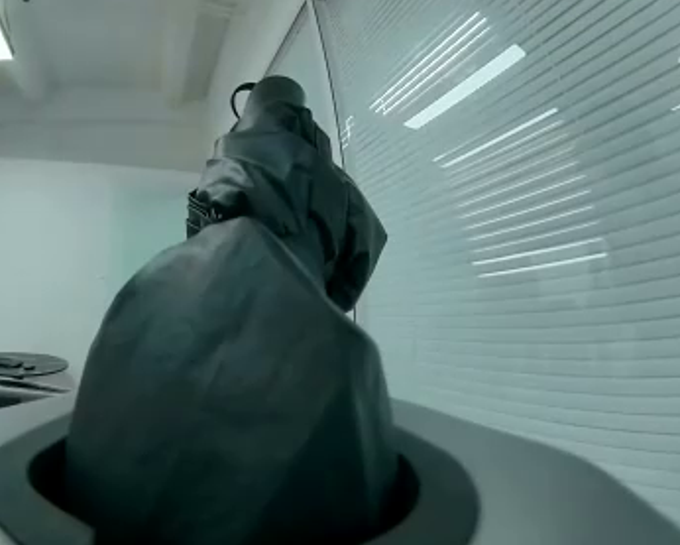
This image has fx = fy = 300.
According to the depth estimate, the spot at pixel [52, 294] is 1.78 metres from the camera.
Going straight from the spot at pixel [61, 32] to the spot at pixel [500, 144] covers 3.42 metres.
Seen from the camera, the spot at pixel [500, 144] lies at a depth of 0.52 metres.
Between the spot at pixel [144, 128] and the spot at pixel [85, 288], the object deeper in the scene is the spot at pixel [144, 128].
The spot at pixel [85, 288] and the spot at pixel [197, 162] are 1.78 metres apart.
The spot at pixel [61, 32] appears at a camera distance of 1.38 metres.
